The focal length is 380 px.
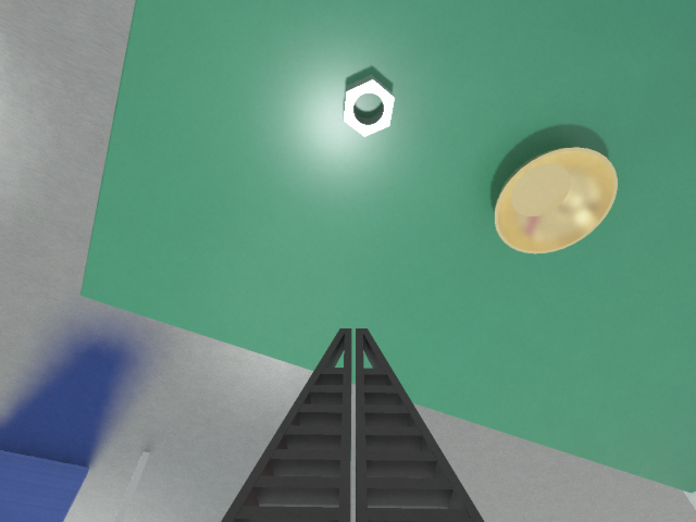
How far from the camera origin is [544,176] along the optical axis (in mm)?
360

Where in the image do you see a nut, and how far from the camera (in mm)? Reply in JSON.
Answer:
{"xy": [375, 120], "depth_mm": 317}

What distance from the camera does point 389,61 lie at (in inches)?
11.93

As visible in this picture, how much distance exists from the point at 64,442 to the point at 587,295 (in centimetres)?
229.0

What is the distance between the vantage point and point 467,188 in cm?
37.0

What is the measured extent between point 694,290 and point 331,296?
1.440ft

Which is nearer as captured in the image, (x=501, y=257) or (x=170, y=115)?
(x=170, y=115)

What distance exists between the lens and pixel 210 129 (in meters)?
0.331

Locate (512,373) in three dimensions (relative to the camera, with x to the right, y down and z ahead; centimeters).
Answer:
(23.7, 16.2, 54.4)

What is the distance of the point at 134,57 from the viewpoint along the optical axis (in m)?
0.297

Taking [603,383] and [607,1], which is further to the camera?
[603,383]

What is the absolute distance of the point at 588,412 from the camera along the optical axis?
1.995 feet

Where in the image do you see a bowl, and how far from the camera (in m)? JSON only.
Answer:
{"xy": [555, 199], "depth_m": 0.375}

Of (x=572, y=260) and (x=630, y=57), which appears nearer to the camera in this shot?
(x=630, y=57)

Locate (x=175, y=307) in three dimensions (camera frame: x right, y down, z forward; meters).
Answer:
(-0.207, 0.055, 0.453)

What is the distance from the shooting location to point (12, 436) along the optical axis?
1776mm

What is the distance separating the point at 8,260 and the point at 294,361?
120.6 cm

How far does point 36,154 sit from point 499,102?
3.832ft

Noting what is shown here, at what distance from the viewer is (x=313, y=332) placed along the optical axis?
1.588 feet
